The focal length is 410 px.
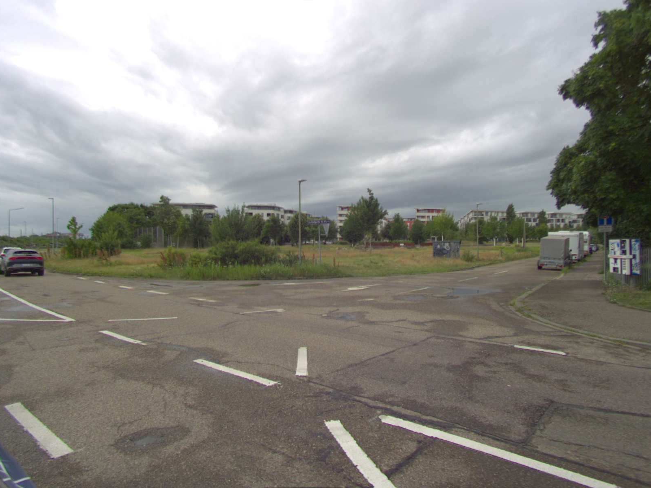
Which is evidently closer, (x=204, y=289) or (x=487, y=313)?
(x=487, y=313)

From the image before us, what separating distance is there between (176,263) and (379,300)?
49.5ft

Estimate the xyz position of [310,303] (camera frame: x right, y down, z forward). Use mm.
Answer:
(-421, 1598, 11206)

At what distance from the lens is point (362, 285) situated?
16.5m

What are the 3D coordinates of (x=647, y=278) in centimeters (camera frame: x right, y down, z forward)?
(945, 98, 1230)

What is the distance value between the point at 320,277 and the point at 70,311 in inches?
517

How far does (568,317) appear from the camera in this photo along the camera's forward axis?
28.3 feet

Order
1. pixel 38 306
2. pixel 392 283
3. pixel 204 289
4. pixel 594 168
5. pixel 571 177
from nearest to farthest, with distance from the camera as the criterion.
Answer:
pixel 38 306, pixel 594 168, pixel 571 177, pixel 204 289, pixel 392 283

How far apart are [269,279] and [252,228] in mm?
5408

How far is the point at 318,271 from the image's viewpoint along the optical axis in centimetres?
2171

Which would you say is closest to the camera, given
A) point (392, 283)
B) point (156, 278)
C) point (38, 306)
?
point (38, 306)

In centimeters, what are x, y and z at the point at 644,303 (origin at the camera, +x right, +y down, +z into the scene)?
(697, 127, 916)

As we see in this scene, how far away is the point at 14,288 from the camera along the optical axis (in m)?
15.6

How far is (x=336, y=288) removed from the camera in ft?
49.4

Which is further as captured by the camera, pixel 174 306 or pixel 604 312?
pixel 174 306

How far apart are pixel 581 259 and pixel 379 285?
2805 cm

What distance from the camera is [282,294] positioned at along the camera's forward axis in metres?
13.5

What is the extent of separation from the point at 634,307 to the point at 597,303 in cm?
87

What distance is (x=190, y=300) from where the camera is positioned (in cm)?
1225

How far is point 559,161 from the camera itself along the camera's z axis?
14.0m

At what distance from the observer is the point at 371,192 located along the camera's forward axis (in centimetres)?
4161

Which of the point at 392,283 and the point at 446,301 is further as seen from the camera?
the point at 392,283

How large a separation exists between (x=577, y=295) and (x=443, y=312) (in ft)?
14.9
